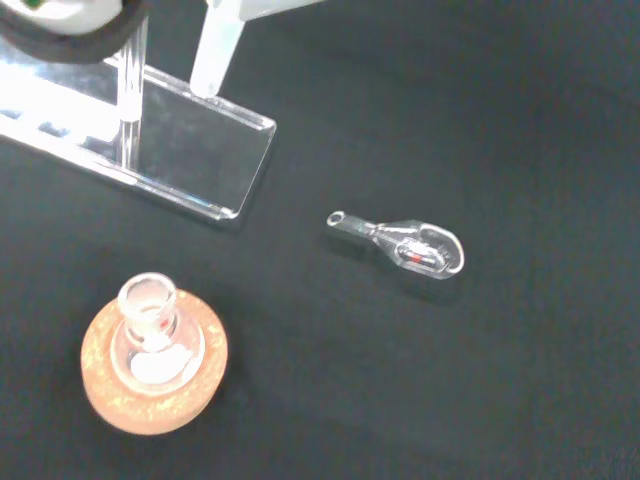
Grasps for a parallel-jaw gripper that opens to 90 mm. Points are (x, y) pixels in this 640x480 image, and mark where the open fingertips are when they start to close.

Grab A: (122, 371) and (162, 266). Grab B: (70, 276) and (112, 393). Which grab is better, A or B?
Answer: A

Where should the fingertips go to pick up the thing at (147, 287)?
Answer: [[71, 305], [214, 301]]

